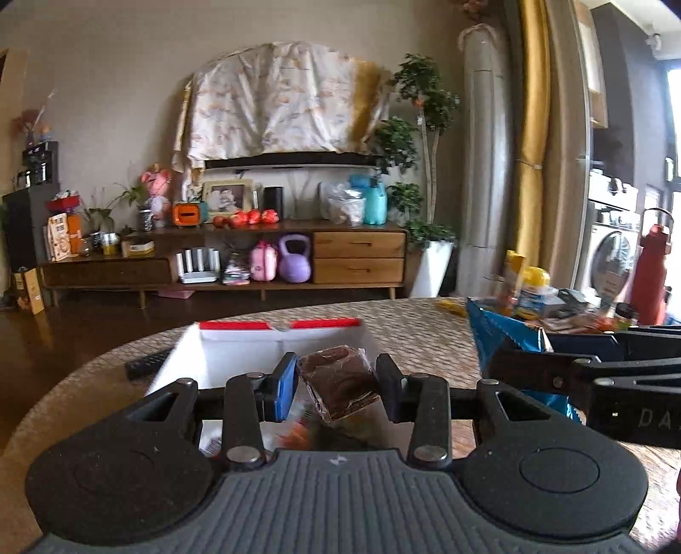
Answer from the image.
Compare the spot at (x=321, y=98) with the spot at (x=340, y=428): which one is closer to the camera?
The spot at (x=340, y=428)
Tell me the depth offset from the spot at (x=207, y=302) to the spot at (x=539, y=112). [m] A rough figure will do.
-0.5 m
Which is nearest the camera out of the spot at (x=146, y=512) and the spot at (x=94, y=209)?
The spot at (x=146, y=512)
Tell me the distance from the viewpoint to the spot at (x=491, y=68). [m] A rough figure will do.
1.3 m
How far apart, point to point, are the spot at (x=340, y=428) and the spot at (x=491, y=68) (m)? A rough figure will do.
1.9 m
